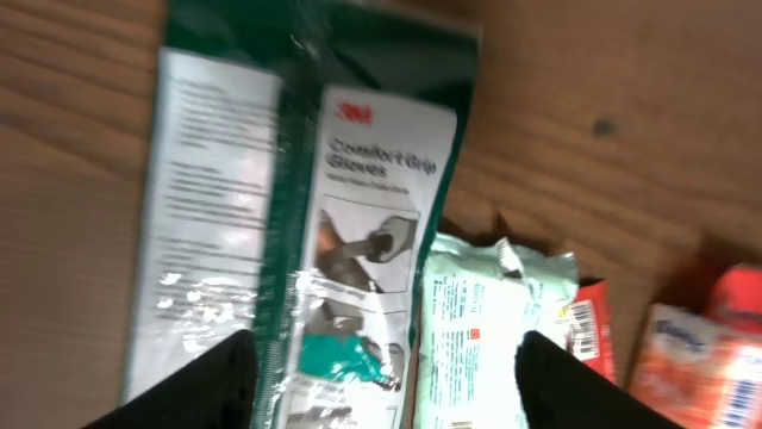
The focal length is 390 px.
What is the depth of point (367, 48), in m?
0.170
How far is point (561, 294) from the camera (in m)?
0.187
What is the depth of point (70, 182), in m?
0.171
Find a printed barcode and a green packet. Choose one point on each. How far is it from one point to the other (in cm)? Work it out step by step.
Printed barcode: at (584, 315), depth ≈ 21.5 cm
Green packet: at (316, 88), depth ≈ 16.6 cm
Offset in the image plane ≈ 17.9 cm
Depth offset = 21.5 - 16.6 = 4.9 cm
Distance = √(offset in the image plane² + depth offset²) = √(17.9² + 4.9²) = 18.6 cm
